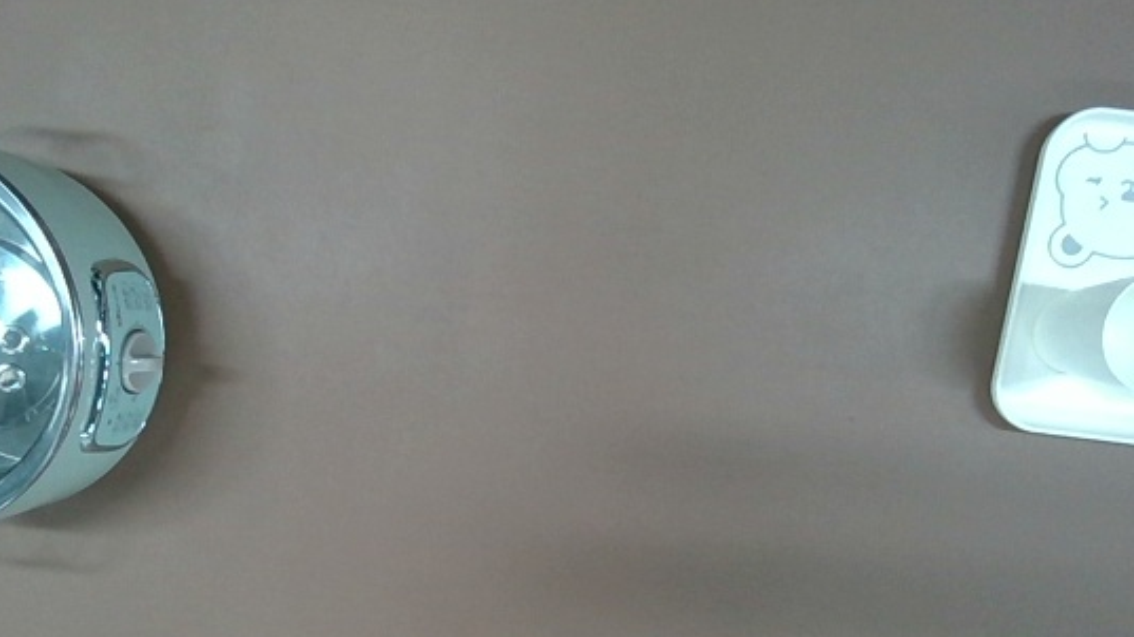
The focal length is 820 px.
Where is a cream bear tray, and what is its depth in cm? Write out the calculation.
Position in the image: (1065, 357)
Endpoints: (1063, 123), (1063, 435)
Size in the image = 435 - 123 = 312 px
Actual size ≈ 21.3 cm
Distance = focal length * actual size / size in the image = 820 * 21.3 / 312 = 56.0 cm
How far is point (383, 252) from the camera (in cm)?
58.6
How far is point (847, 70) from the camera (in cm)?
55.7
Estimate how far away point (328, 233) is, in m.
0.585
